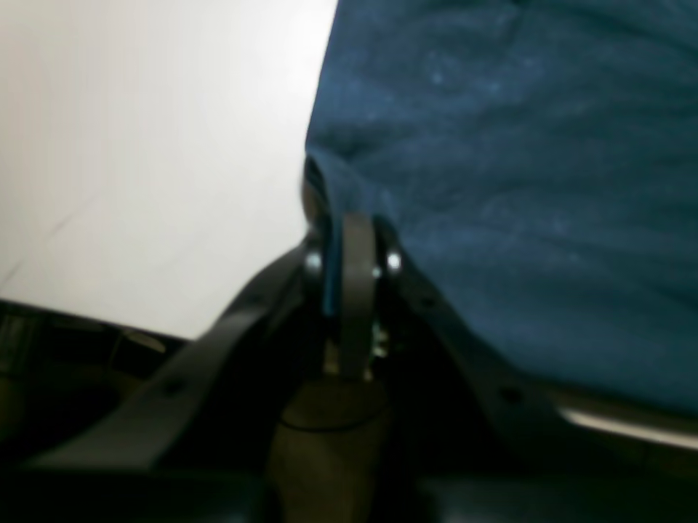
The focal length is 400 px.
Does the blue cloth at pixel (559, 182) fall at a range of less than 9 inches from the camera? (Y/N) Y
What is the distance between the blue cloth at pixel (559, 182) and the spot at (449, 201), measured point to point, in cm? They're about 4.9 centimetres apart.
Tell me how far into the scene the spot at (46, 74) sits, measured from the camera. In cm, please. 15.4 centimetres.
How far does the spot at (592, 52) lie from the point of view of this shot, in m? The depth is 0.172 metres.
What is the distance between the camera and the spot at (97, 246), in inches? Somewhere near 6.0 inches.
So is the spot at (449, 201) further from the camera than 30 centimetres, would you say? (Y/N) N
